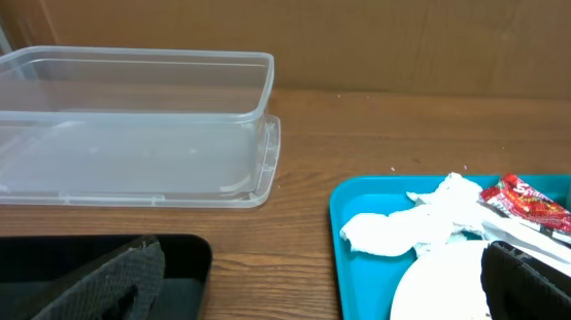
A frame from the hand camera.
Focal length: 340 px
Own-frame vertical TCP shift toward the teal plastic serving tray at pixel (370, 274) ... Down.
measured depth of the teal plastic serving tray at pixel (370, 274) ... 0.28 meters.
